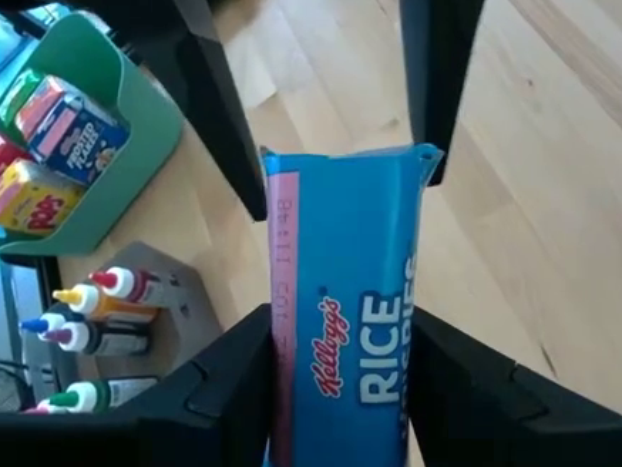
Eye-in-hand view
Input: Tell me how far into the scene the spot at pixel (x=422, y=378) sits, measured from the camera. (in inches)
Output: 3.4
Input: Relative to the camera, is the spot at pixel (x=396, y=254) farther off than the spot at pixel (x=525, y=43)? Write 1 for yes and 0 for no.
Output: 0
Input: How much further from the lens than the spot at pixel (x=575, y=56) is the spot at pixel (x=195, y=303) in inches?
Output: 2.9
